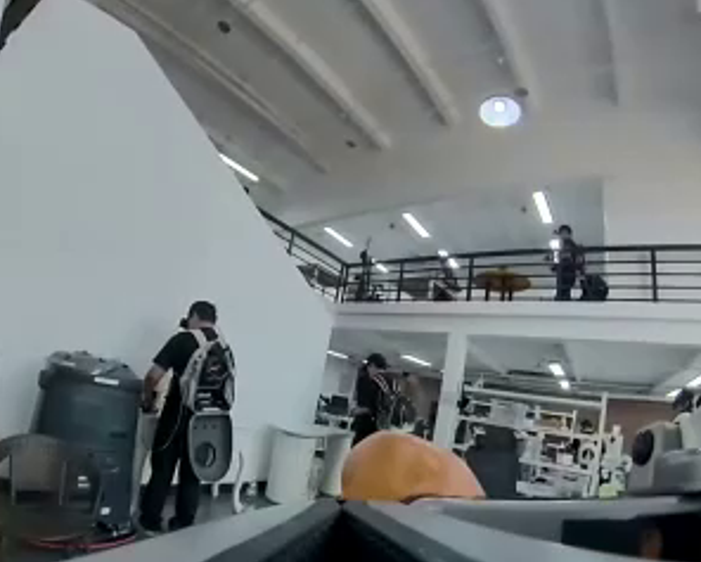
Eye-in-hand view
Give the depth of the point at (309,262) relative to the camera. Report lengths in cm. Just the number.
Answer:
646.8
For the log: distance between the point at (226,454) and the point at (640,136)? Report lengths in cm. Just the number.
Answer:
676.0
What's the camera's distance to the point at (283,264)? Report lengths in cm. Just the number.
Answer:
358.5
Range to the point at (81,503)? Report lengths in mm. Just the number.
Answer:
1215
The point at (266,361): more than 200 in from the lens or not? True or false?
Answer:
false
